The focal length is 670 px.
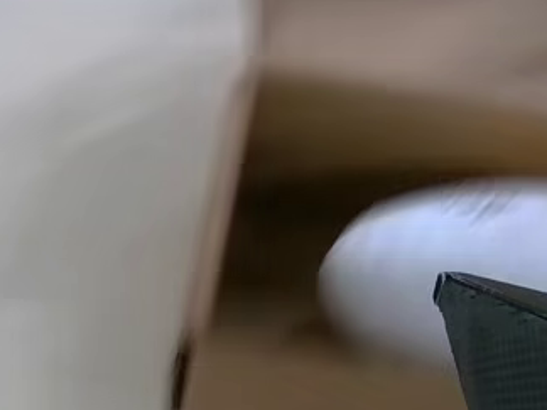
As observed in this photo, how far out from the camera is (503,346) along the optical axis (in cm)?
8.9

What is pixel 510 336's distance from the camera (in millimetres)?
87

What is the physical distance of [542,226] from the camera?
6.69 inches

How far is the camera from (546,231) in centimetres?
16.9

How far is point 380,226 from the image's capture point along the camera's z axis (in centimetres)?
17.2

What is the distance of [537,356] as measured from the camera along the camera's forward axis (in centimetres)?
8.1

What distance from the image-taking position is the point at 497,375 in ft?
0.296

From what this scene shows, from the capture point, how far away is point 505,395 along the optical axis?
0.088 m

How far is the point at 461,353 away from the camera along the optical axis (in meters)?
0.103
